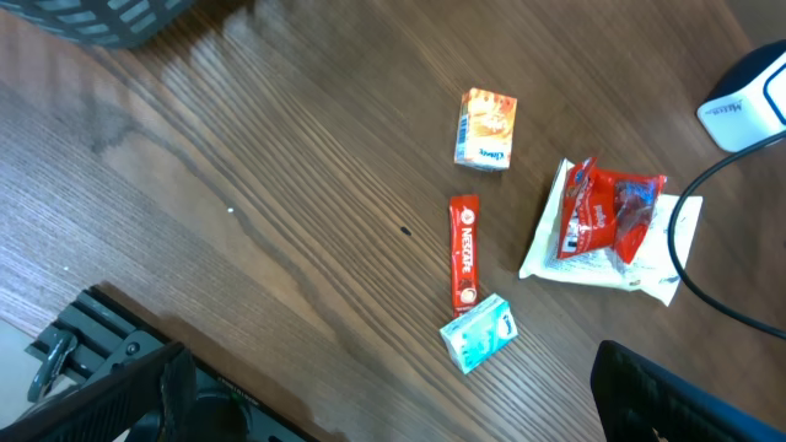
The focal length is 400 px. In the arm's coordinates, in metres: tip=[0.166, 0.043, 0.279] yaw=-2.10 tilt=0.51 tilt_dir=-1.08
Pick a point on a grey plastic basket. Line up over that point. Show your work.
Grey plastic basket: at (113, 23)
Where the gripper would land: (303, 248)
Gap right in the image ≈ -0.134 m
Gap up in the image ≈ 0.162 m
Image right, in the arm's axes = (cos(yaw), sin(yaw)) = (cos(-2.10), sin(-2.10)) = (-0.505, -0.863)
Image up, in the arm's axes = (-sin(yaw), cos(yaw)) = (0.863, -0.505)
Move = gap right × image right + gap up × image up = -0.134 × (-0.505, -0.863) + 0.162 × (0.863, -0.505) = (0.207, 0.034) m
Target = tip + move = (0.166, 0.043) + (0.207, 0.034) = (0.373, 0.077) m
Length of the move = √(0.207² + 0.034²) = 0.210 m
Lined up before the move (within 0.02 m)? 0.210 ≥ 0.02, so no
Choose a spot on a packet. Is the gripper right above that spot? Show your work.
Packet: at (486, 117)
Where the gripper would land: (303, 248)
Gap right in the image ≈ 0.176 m
Gap up in the image ≈ 0.132 m
Image right, in the arm's axes = (cos(yaw), sin(yaw)) = (cos(-2.10), sin(-2.10)) = (-0.505, -0.863)
Image up, in the arm's axes = (-sin(yaw), cos(yaw)) = (0.863, -0.505)
Move = gap right × image right + gap up × image up = 0.176 × (-0.505, -0.863) + 0.132 × (0.863, -0.505) = (0.025, -0.219) m
Target = tip + move = (0.166, 0.043) + (0.025, -0.219) = (0.191, -0.176) m
Length of the move = √(0.025² + (-0.219)²) = 0.220 m
Lined up (within 0.02 m)? 0.220 ≥ 0.02, so no
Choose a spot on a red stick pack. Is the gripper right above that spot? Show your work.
Red stick pack: at (464, 204)
Where the gripper would land: (303, 248)
Gap right in the image ≈ 0.162 m
Gap up in the image ≈ 0.045 m
Image right, in the arm's axes = (cos(yaw), sin(yaw)) = (cos(-2.10), sin(-2.10)) = (-0.505, -0.863)
Image up, in the arm's axes = (-sin(yaw), cos(yaw)) = (0.863, -0.505)
Move = gap right × image right + gap up × image up = 0.162 × (-0.505, -0.863) + 0.045 × (0.863, -0.505) = (-0.043, -0.163) m
Target = tip + move = (0.166, 0.043) + (-0.043, -0.163) = (0.123, -0.120) m
Length of the move = √((-0.043)² + (-0.163)²) = 0.169 m
Lined up (within 0.02 m)? 0.169 ≥ 0.02, so no
